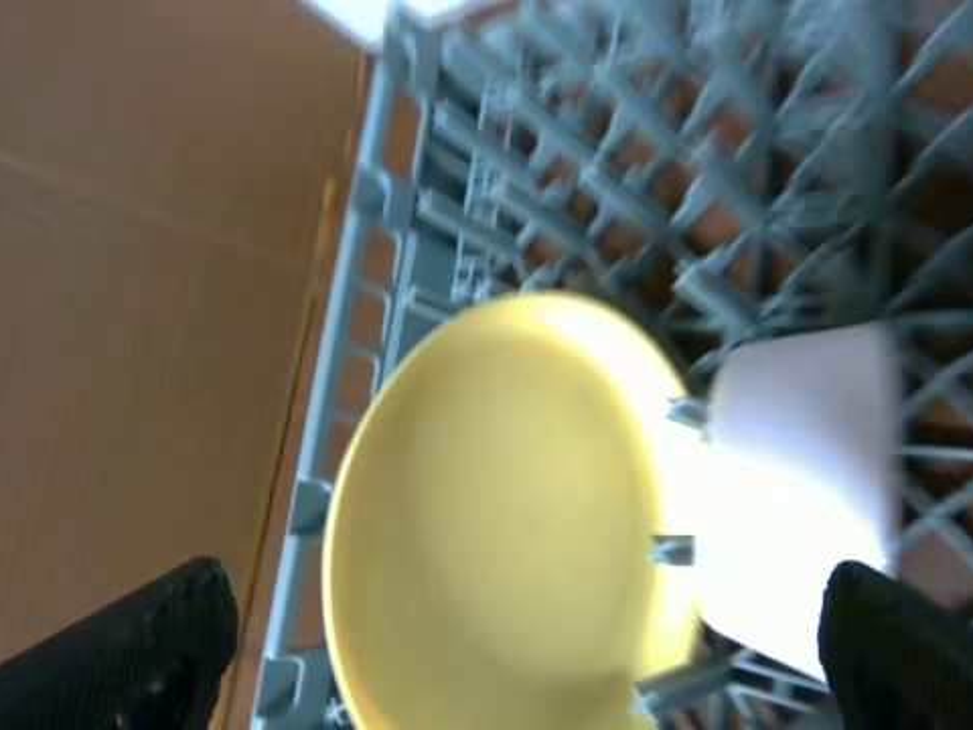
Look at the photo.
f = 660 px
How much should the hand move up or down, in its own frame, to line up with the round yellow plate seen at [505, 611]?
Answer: Around 12.8 centimetres down, I think.
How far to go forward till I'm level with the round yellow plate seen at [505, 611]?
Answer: The round yellow plate seen at [505, 611]: 11.9 centimetres.
